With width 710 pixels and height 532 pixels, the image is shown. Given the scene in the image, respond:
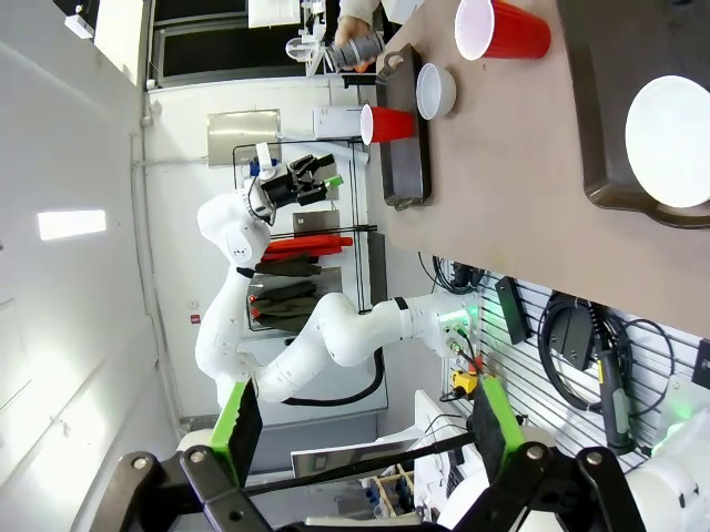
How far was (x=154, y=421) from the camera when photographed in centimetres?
310.7

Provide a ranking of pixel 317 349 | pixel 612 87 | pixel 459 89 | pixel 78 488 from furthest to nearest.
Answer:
pixel 78 488
pixel 317 349
pixel 459 89
pixel 612 87

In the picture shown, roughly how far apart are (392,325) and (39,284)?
2067mm

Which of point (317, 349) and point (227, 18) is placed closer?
point (317, 349)

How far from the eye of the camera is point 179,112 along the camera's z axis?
13.355ft

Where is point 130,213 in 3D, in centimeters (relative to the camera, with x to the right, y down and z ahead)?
(-220.9, -59.0, 349.5)

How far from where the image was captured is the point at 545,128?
48.7 cm

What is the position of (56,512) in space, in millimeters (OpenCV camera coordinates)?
(-1506, 1203, 1341)

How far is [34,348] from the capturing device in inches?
64.41

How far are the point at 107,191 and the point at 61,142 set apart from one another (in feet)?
2.74

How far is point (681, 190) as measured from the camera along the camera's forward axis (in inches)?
10.45

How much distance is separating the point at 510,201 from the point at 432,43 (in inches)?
16.60

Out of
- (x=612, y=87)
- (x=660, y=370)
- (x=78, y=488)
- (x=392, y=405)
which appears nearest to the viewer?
(x=612, y=87)

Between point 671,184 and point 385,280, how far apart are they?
14.129 ft

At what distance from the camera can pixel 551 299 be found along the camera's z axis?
0.70m

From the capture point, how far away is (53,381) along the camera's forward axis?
174.8 cm

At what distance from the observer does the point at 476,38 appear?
0.47m

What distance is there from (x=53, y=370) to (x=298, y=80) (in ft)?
13.08

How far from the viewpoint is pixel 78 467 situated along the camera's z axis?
170.8cm

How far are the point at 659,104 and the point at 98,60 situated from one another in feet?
13.18

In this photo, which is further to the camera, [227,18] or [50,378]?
[227,18]

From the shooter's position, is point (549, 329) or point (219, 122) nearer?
point (549, 329)

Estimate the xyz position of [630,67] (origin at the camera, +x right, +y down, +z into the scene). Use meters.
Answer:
(0.295, -0.222, 0.318)
